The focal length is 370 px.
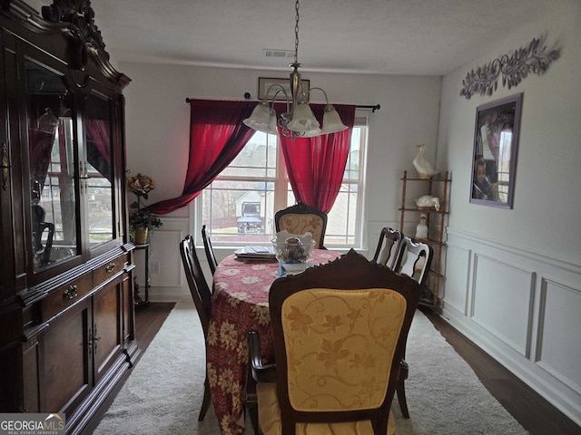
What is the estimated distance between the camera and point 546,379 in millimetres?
2354

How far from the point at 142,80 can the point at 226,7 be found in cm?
165

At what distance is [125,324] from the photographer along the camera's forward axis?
259 cm

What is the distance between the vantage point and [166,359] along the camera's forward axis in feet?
8.86

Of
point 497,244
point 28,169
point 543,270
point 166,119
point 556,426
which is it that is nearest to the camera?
point 28,169

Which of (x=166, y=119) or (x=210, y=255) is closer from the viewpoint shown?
(x=210, y=255)

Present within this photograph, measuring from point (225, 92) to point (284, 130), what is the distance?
1725 mm

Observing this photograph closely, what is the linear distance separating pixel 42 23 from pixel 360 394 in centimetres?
193

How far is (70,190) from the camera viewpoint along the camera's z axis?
1.90 metres

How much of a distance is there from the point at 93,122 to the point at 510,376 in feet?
10.5

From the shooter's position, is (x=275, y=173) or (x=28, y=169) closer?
(x=28, y=169)

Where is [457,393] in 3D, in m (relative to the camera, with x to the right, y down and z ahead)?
(1.05, 1.12, 2.33)

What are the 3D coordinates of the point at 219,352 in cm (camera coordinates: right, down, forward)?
(-34, 64, 176)

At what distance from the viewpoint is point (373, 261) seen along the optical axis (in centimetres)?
120

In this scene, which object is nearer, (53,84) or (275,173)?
(53,84)

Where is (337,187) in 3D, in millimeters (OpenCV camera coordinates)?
(491, -319, 3867)

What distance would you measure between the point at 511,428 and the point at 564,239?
1.14 meters

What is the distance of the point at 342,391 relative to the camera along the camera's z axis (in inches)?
50.4

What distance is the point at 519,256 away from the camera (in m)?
2.64

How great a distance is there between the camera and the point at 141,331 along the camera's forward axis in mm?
3193

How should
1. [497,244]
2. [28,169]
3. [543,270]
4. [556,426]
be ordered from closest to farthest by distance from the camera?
[28,169]
[556,426]
[543,270]
[497,244]

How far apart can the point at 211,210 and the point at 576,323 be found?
3228 mm

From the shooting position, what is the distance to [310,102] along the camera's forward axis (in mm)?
3818
